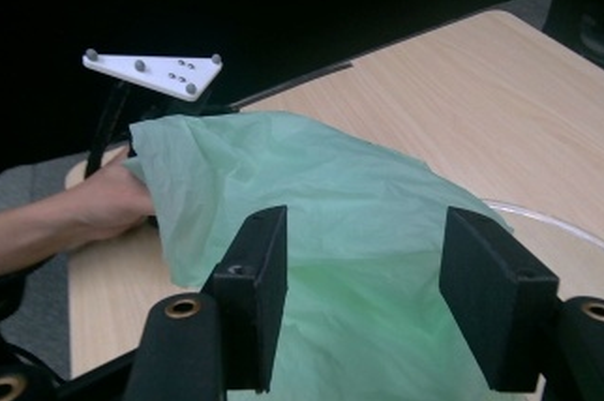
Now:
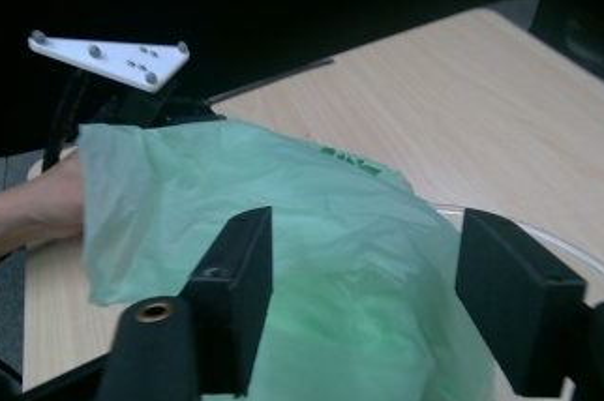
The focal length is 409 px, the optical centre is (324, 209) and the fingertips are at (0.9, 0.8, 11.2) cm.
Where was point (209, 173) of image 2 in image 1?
[262, 164]
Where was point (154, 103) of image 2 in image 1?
[194, 111]
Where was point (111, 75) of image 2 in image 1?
[155, 87]
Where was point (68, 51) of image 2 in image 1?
[116, 66]
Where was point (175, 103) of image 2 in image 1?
[210, 111]
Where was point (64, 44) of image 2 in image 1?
[113, 59]
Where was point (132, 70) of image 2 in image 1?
[173, 81]
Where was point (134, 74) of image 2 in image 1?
[175, 85]
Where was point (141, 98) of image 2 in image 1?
[181, 106]
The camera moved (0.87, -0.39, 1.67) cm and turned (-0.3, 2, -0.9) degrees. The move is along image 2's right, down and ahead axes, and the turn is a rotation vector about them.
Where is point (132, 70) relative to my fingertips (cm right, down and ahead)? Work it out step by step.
Match in image 1: (173, 81)
Lens distortion: small, but the point shifts too little to triangulate reliably
Estimated depth ~ 25.6 cm
Right of the camera ~ -12.2 cm
Down from the camera ~ -8.8 cm
Offset = (right, down, depth) - fingertips = (-12.2, -8.8, 25.6) - (0.9, 0.8, 11.2) = (-13.1, -9.6, 14.4) cm
Would the fingertips close on that exact spot? no
